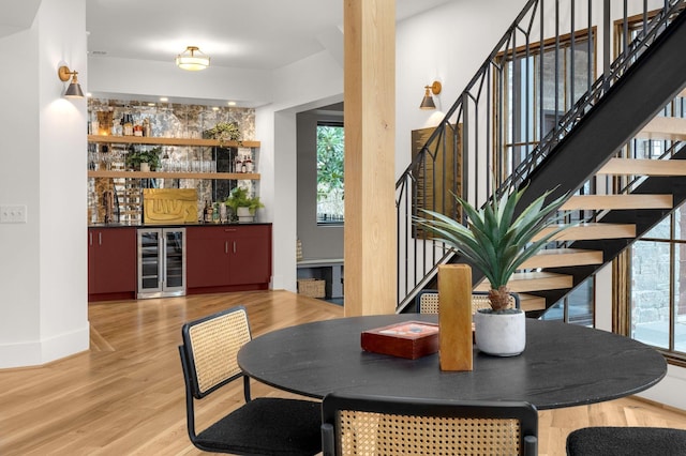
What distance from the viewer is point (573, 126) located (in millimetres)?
3586

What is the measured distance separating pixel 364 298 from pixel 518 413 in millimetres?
2203

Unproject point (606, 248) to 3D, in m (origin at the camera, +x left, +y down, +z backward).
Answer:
(-1.64, 0.13, -4.43)

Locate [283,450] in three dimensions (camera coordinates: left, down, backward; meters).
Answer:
(0.18, 0.67, -2.13)

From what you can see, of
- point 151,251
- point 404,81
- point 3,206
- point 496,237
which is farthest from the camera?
point 151,251

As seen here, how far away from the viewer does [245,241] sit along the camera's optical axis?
9422 mm

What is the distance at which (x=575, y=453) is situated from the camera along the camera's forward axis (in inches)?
82.7

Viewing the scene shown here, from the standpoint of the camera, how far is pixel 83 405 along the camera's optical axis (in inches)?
170

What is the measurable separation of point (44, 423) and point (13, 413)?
12.0 inches

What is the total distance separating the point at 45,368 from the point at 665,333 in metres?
4.30

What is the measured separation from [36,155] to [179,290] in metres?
4.00

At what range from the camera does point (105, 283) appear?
8.56m

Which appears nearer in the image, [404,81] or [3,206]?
[3,206]

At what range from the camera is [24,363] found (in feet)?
17.3

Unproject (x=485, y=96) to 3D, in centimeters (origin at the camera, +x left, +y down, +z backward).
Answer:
(-117, -109, -588)

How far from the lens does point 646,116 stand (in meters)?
3.27

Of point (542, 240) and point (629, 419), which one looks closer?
point (542, 240)

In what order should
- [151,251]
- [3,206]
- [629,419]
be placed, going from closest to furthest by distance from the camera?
[629,419]
[3,206]
[151,251]

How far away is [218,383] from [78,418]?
1925 millimetres

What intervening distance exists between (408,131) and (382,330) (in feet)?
14.8

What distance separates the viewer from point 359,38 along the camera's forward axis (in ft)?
11.8

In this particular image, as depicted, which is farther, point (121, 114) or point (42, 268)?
point (121, 114)

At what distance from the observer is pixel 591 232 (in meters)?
3.98
